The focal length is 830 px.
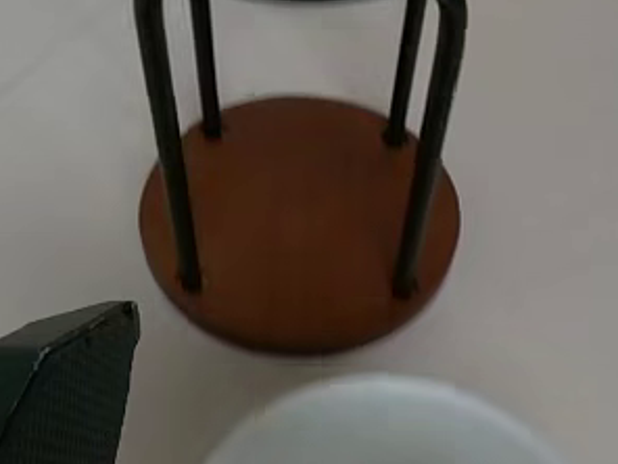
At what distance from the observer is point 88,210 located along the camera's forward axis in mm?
282

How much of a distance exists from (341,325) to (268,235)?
4.0 cm

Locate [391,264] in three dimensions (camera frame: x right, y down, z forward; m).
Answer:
(0.026, 0.010, 0.259)

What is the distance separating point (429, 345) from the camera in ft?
0.83

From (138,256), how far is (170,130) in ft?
0.26

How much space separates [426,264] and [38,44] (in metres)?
0.18

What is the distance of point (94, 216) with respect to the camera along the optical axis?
11.05 inches

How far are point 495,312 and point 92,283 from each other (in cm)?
12.8

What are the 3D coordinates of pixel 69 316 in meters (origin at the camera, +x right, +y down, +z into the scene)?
(-0.028, 0.010, 0.096)

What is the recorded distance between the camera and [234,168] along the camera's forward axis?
0.927ft

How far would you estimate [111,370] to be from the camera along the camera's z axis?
0.312 ft

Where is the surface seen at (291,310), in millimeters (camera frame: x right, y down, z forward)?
(-5, 24, 249)

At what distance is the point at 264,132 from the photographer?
0.962 feet

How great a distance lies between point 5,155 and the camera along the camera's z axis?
29.8 cm

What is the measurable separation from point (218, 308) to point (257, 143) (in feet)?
0.23

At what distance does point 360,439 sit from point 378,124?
0.525 ft

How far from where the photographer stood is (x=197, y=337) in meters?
0.25

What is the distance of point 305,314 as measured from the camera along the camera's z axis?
248mm
